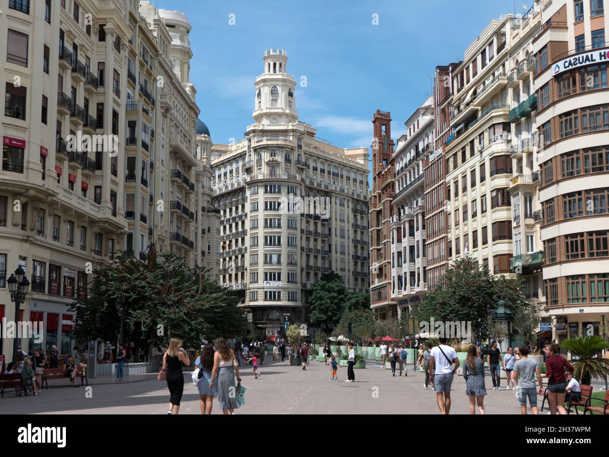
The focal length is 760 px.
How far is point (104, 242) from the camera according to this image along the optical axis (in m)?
50.5

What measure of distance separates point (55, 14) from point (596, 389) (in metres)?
32.5

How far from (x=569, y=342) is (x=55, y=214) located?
98.6 feet

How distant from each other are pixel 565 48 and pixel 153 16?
36.7 meters

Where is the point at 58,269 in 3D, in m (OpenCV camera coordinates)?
(-13.80, 2.30, 42.65)

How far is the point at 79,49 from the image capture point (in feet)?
153

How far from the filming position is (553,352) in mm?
16080

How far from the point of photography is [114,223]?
49.6 m

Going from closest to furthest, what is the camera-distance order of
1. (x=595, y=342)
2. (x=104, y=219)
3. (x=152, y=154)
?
(x=595, y=342) → (x=104, y=219) → (x=152, y=154)

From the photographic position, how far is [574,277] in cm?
4676

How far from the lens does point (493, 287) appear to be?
50.7 metres

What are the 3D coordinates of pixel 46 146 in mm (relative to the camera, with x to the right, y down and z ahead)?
(-13506, -4264, 39746)

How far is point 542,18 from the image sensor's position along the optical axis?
53411 mm

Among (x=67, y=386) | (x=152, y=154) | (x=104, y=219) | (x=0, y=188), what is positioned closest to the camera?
(x=67, y=386)

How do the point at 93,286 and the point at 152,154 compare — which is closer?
the point at 93,286

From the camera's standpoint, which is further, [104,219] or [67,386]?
[104,219]

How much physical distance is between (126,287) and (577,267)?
26.9m

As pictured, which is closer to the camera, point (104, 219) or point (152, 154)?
point (104, 219)

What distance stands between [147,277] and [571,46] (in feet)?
101

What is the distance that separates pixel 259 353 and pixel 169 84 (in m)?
26.8

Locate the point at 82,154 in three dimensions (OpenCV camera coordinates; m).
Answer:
(-13.59, -4.54, 46.43)

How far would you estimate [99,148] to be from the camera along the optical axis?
49.3m

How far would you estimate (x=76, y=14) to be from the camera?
4634 centimetres
